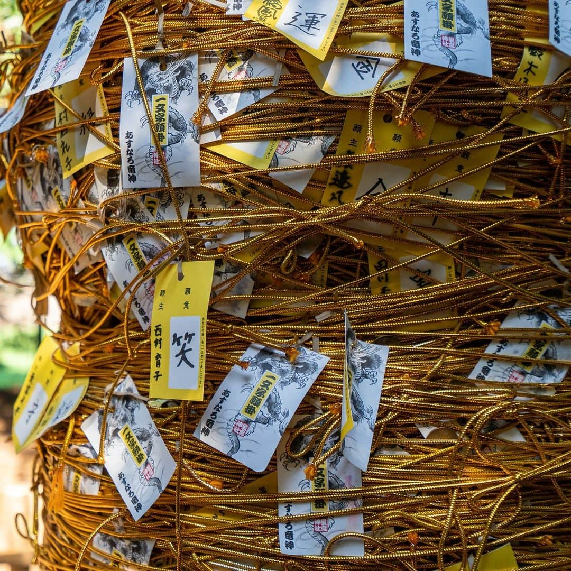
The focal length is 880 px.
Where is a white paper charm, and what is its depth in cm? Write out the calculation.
Location: (361, 395)
Edges: (345, 312), (358, 466)
Size in the image = sqrt((358 - 345)^2 + (466 - 312)^2) = 155 px
Real size: about 10.0 cm
Distance = focal length * real size / size in the image = 880 * 10.0 / 155 = 56.8 cm
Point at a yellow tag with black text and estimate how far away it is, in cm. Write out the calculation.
Location: (180, 330)
Edges: (174, 398), (186, 262)
Size in the image = sqrt((186 - 174)^2 + (398 - 262)^2) = 137 px
Real size: about 9.0 cm
Distance = focal length * real size / size in the image = 880 * 9.0 / 137 = 57.8 cm
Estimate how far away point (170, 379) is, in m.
0.577
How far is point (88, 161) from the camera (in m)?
0.608
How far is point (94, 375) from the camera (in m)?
0.654
